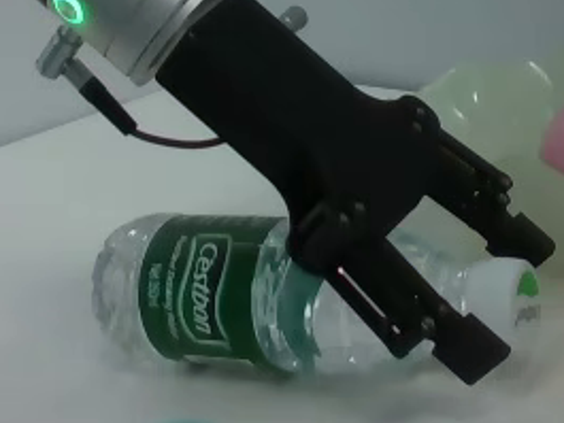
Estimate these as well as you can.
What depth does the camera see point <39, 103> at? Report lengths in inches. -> That's 39.0 inches.
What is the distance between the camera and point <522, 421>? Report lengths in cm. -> Estimated at 44.5 centimeters.
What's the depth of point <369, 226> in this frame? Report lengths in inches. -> I'd say 16.1 inches.
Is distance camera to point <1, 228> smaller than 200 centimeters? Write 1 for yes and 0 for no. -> 1
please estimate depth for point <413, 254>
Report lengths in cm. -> Close to 47.7 centimeters.
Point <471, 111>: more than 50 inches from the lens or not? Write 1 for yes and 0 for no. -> 0
